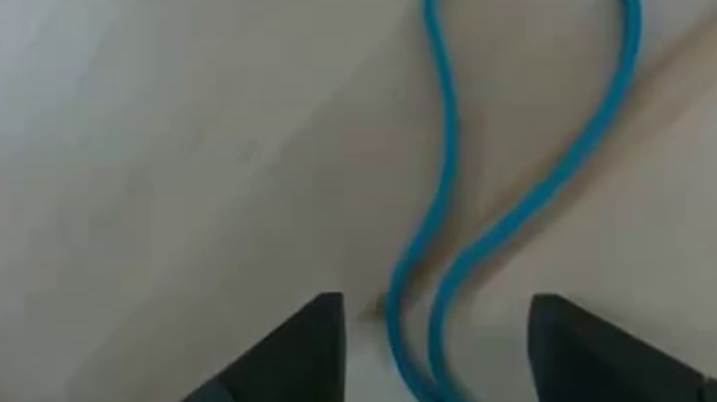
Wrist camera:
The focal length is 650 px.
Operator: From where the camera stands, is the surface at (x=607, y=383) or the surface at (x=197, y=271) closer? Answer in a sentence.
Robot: Between the surface at (x=197, y=271) and the surface at (x=607, y=383), the nearer to the camera turns out to be the surface at (x=607, y=383).
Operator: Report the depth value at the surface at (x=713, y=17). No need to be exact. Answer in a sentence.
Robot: The depth of the surface at (x=713, y=17) is 9 centimetres.
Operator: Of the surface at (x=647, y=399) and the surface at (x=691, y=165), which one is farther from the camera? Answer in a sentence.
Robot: From the camera's viewpoint, the farther of the surface at (x=691, y=165) and the surface at (x=647, y=399) is the surface at (x=691, y=165).
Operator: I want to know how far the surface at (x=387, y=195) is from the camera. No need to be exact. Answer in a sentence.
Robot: The depth of the surface at (x=387, y=195) is 10 centimetres.
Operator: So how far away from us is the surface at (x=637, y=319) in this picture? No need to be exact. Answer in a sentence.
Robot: The distance between the lens and the surface at (x=637, y=319) is 10 centimetres.
